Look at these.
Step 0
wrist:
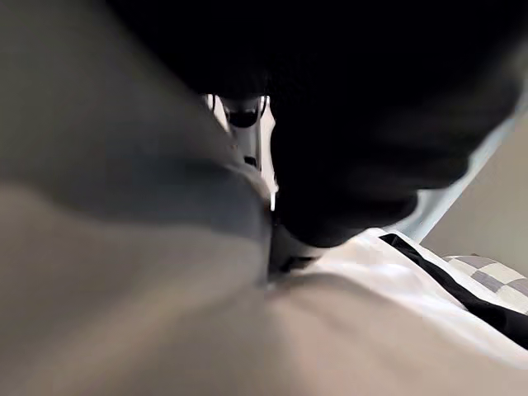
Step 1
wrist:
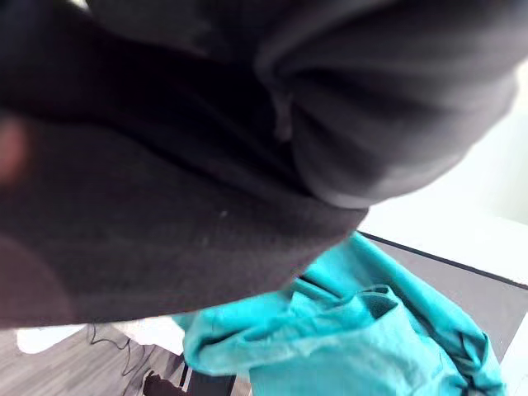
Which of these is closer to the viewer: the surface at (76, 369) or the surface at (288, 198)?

the surface at (288, 198)

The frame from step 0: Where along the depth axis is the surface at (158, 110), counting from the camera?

0.10 meters

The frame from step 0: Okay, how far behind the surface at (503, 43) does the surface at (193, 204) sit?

0.06 meters

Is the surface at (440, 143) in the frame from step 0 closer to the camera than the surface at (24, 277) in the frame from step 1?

nope

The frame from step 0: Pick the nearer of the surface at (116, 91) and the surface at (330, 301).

the surface at (116, 91)

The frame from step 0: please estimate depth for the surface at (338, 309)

0.14 meters

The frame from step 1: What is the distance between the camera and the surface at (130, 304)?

0.06 meters

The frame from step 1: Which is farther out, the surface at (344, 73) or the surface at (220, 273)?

the surface at (220, 273)

